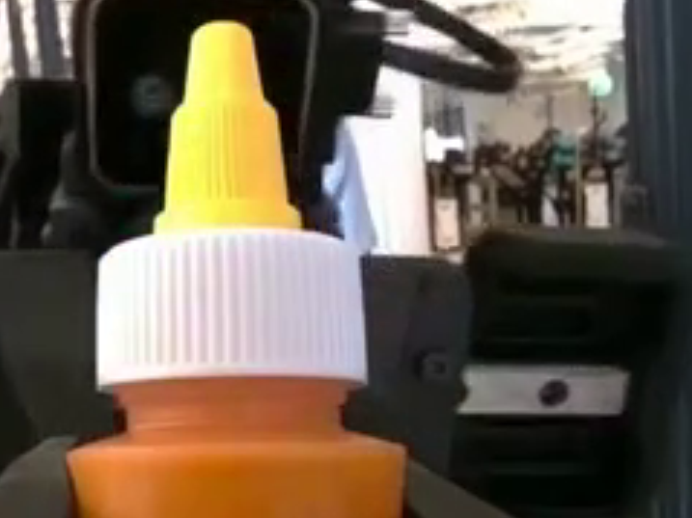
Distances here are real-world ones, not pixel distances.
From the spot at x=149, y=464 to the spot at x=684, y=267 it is 14.0 cm.
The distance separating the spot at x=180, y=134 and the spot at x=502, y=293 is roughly 11.0 cm.
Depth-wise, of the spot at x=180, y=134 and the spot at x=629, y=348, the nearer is the spot at x=180, y=134.
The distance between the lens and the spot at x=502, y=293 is 19.5 cm.
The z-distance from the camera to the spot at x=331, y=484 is 8.2 cm.
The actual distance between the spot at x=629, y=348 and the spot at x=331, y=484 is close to 13.0 cm.
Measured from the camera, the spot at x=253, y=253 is 8.7 cm away.
